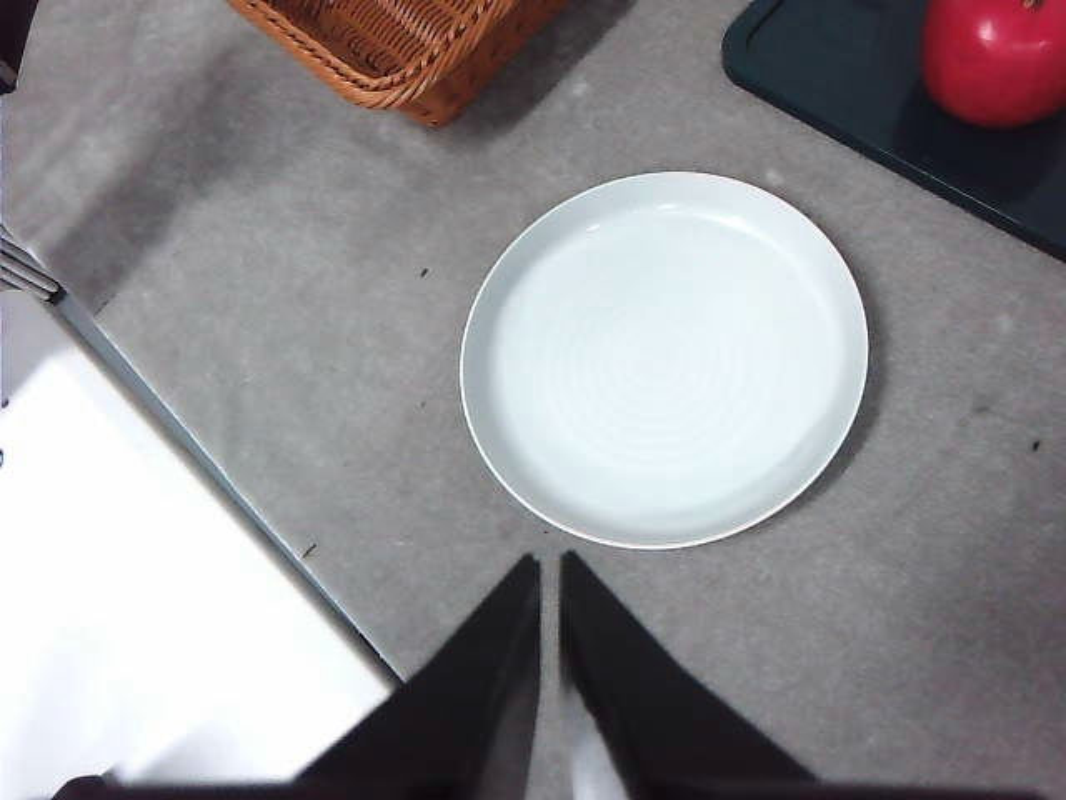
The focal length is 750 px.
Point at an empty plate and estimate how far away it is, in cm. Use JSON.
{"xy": [498, 335], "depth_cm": 38.1}
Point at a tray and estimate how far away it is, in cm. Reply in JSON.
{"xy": [833, 69], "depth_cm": 38.5}
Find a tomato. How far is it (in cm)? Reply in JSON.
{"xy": [996, 57], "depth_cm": 30.4}
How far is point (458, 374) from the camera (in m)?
0.390
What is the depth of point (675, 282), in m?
0.370
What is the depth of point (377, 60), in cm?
46.8
